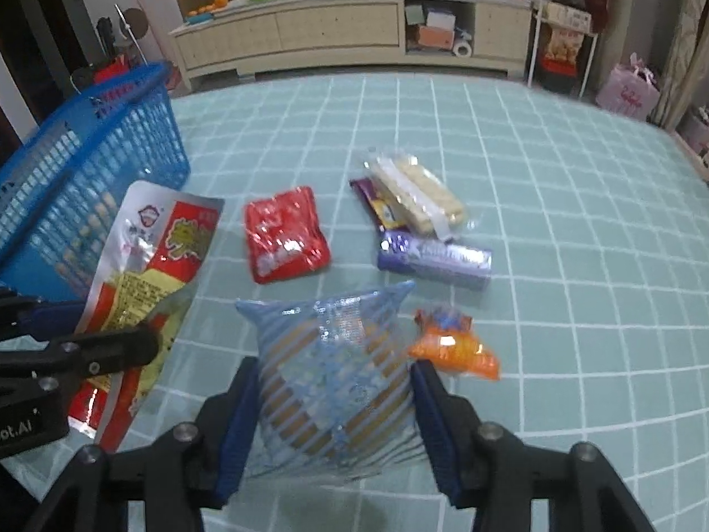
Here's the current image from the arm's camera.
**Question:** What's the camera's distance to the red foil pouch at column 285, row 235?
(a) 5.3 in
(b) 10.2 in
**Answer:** (b)

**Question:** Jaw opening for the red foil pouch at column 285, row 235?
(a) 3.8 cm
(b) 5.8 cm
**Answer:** (b)

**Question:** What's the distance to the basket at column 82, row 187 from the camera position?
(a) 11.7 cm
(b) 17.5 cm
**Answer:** (b)

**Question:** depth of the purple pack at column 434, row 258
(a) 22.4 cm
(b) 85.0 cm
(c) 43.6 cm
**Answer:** (a)

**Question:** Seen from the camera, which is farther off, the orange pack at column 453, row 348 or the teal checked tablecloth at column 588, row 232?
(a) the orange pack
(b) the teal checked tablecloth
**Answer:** (b)

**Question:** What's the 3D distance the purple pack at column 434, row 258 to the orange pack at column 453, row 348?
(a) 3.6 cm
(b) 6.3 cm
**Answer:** (b)

